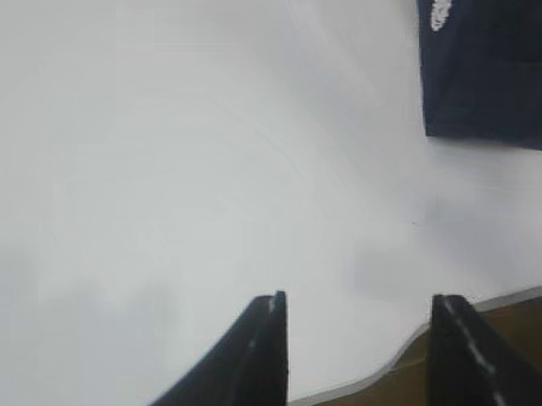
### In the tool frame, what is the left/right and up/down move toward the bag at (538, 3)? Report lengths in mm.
It's 104 millimeters to the right and 46 millimeters up in the gripper's frame.

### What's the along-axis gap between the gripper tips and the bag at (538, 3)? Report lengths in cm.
I'd say 24.9 centimeters.

